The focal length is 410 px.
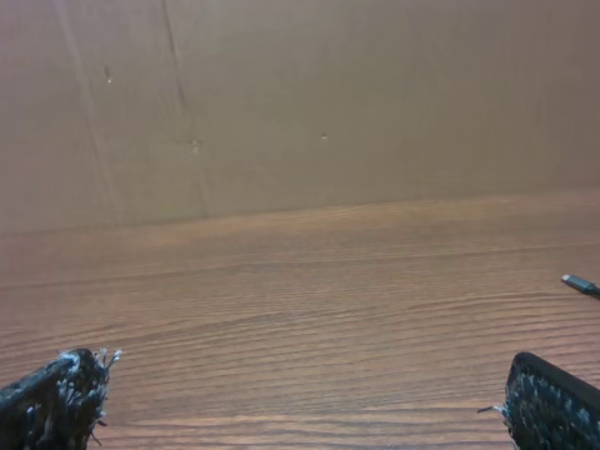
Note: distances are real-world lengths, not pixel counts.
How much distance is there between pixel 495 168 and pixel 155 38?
1.713ft

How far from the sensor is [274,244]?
548mm

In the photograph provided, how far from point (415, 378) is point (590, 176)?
0.50m

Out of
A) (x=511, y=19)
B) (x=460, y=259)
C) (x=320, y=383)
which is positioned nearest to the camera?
(x=320, y=383)

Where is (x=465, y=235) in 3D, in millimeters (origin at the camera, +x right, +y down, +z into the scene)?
(213, 14, 513)

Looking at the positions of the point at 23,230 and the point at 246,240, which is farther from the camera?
the point at 23,230

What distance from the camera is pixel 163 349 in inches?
15.07

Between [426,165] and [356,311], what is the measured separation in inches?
12.00

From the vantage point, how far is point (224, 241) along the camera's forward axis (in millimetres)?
568

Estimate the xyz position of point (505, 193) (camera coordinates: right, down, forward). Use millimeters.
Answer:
(319, -49, 616)

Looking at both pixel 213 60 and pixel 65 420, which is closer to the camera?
pixel 65 420

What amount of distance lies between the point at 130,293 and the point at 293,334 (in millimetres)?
215

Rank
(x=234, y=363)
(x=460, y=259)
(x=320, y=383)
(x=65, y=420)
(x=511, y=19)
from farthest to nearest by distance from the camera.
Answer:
(x=511, y=19) → (x=460, y=259) → (x=234, y=363) → (x=320, y=383) → (x=65, y=420)

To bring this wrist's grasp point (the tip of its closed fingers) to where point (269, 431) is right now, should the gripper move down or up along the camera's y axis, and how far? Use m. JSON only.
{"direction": "down", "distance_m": 0.114}

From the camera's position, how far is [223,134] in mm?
597

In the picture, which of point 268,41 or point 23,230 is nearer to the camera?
point 268,41

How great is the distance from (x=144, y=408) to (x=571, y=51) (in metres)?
0.66

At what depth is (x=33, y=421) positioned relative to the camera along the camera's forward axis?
7.0 cm

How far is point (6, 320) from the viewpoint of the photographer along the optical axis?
45.3 centimetres

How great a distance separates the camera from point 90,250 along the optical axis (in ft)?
1.94

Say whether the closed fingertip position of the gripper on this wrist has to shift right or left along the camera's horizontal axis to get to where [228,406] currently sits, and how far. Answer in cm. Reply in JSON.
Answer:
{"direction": "left", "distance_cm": 5.8}

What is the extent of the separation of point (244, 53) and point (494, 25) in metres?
0.33

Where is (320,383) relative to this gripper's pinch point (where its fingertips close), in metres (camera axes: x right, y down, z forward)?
(0.014, 0.093, 0.231)

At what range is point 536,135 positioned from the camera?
0.58 m

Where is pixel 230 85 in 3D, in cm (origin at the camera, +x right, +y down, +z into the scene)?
(-9.6, -19.5, 56.8)

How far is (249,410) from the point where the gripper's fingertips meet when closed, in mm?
244

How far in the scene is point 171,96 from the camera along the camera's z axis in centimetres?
57.7
